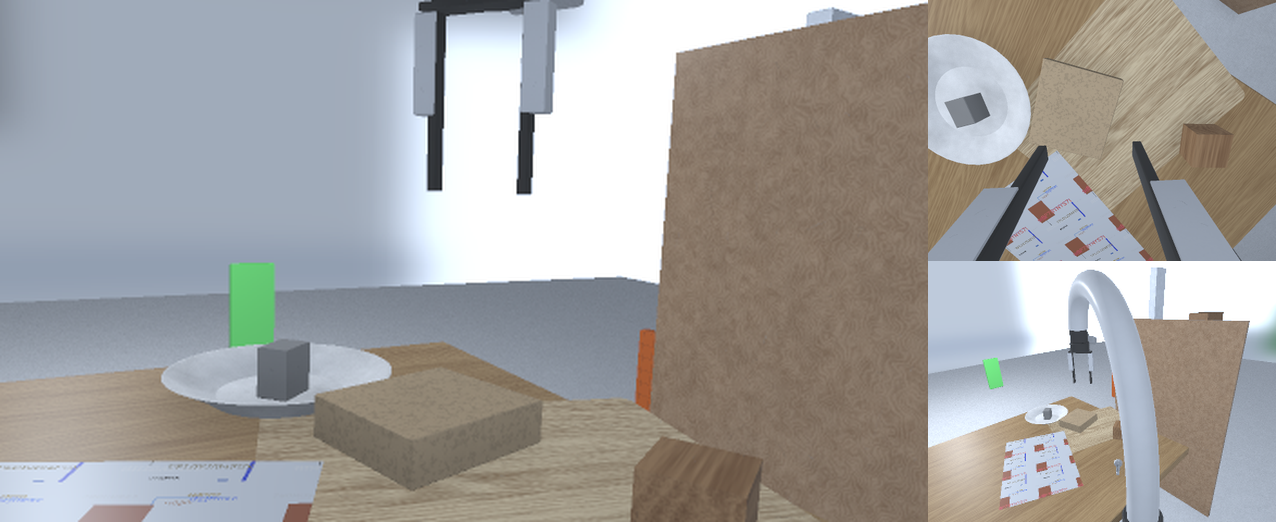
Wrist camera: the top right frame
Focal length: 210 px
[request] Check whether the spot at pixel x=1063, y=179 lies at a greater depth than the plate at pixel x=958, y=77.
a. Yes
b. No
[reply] a
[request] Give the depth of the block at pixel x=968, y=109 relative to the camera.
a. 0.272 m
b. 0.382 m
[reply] a
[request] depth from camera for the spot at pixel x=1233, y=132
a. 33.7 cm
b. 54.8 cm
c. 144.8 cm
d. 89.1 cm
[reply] a
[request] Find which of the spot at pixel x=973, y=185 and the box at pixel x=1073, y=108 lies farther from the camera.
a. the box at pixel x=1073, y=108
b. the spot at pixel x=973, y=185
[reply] b
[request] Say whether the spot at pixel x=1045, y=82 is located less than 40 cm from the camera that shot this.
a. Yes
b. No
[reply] a
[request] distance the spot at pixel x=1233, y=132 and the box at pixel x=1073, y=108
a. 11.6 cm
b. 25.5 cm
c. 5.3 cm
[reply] b
